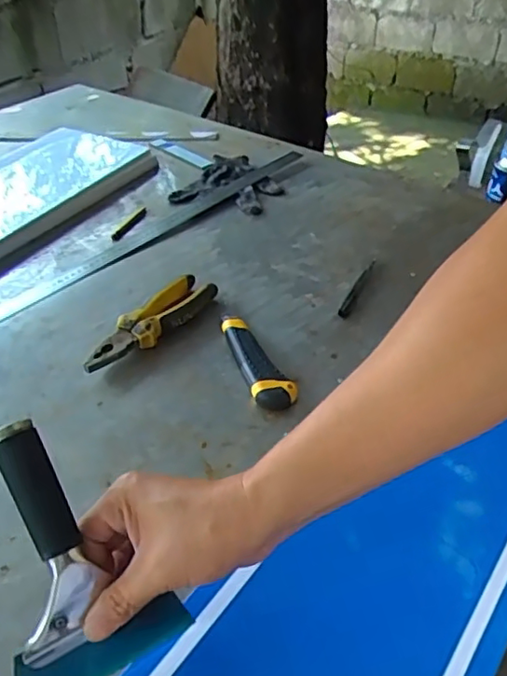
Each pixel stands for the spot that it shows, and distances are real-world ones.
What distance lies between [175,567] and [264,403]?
0.850ft

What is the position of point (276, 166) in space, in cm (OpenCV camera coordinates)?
(3.7, -28.1, 99.5)

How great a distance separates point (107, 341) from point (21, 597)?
27.7 centimetres

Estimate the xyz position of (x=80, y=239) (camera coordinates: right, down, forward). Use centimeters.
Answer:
(-24.3, -13.9, 83.8)

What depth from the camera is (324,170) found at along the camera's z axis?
1006 mm

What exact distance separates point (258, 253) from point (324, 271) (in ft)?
0.315

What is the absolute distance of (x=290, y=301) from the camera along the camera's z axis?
736mm

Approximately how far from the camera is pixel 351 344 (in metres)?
0.664

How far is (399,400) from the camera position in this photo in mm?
353

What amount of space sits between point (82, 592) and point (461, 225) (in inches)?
27.41

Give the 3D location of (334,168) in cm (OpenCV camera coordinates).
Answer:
(13.3, -28.0, 100.3)

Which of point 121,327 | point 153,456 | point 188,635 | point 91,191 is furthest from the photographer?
point 91,191

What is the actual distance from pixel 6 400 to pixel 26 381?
30mm

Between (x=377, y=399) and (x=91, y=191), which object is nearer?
(x=377, y=399)

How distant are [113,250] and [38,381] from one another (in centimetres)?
26.2

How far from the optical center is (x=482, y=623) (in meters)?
0.430

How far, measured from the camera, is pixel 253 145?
3.590 feet

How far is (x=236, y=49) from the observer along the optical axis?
179.6 cm

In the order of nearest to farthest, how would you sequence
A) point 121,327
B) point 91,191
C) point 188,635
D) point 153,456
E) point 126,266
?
point 188,635 → point 153,456 → point 121,327 → point 126,266 → point 91,191

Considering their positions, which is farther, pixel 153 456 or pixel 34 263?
pixel 34 263

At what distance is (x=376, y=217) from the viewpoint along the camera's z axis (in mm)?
895

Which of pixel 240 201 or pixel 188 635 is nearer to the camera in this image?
pixel 188 635

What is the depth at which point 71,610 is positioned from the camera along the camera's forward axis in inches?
14.18
